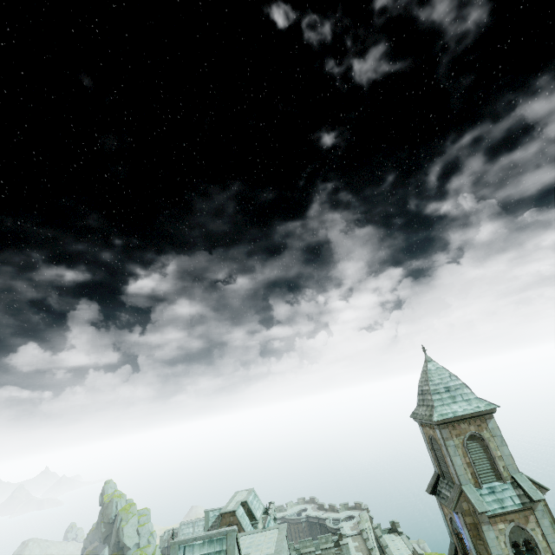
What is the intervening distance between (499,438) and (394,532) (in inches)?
1272

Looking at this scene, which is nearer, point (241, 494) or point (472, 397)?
point (472, 397)

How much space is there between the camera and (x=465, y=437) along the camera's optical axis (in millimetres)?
23625

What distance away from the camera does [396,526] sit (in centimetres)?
4278

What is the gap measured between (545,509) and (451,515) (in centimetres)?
667

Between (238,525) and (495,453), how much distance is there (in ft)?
116

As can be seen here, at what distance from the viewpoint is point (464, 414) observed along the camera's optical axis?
79.2ft

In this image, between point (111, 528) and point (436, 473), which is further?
point (111, 528)

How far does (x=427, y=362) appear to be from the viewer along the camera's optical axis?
2812 cm

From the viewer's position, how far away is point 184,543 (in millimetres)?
23047

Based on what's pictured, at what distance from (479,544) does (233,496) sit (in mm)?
37659

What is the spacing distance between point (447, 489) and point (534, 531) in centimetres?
557

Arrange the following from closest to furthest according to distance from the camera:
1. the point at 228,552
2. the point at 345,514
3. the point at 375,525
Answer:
the point at 228,552, the point at 375,525, the point at 345,514

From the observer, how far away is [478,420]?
79.2 feet

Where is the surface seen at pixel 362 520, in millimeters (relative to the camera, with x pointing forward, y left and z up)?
(58750, -18084, -51498)

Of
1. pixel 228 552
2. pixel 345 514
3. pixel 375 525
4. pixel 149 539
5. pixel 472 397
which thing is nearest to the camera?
pixel 228 552

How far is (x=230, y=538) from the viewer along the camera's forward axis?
22812 mm

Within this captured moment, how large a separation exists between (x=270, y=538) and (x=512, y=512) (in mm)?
20102

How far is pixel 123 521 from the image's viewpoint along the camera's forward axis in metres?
70.1

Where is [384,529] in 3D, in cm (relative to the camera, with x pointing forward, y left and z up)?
(4322, -1668, -3923)

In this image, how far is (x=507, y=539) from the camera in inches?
800

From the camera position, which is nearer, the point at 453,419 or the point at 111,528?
the point at 453,419

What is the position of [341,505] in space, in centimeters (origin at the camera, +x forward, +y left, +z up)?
(6669, -1532, -5470)
